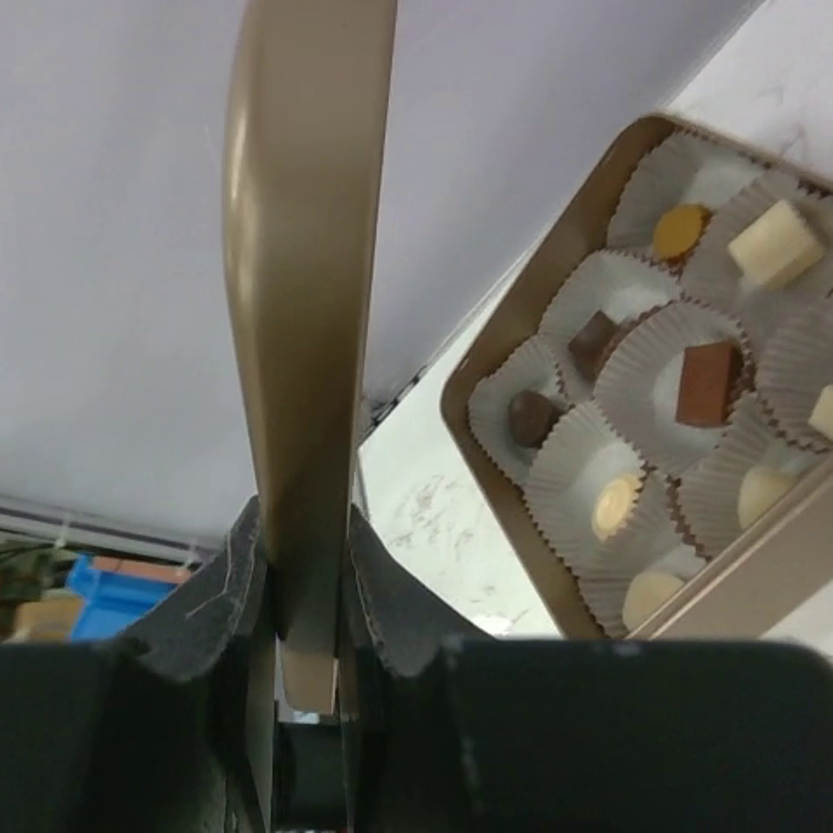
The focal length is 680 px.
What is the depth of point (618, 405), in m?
0.317
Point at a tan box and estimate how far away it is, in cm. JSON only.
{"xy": [819, 528], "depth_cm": 22.1}
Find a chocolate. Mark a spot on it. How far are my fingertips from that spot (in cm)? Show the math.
Where the fingertips would meet: at (309, 513), depth ≈ 14.9 cm
Chocolate: at (712, 365), depth ≈ 28.8 cm
Forward = object depth − fingertip depth = 28.8 − 14.9 = 13.9 cm
Right of the fingertips ≈ 17.1 cm
Down from the fingertips ≈ -4.3 cm
Total distance = √(forward² + right² + down²) = √(13.9² + 17.1² + (-4.3)²) = 22.5 cm
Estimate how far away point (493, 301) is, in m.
0.465
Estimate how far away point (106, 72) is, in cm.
39.5
